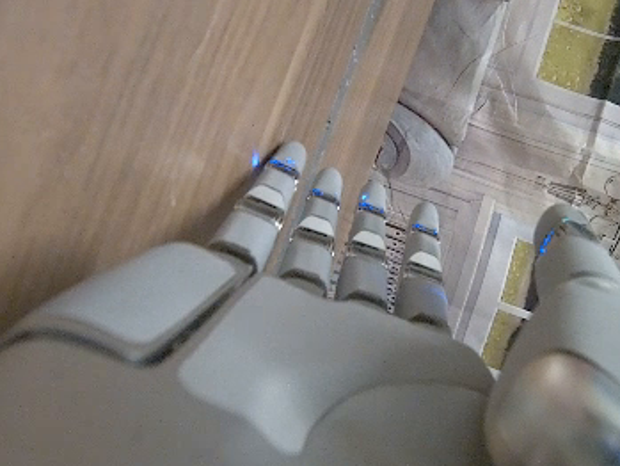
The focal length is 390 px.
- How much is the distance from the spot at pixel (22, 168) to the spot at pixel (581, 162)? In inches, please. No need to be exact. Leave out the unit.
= 22
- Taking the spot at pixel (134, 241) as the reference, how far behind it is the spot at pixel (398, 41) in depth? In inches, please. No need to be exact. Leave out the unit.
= 10
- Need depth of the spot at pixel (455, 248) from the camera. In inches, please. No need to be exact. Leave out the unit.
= 20
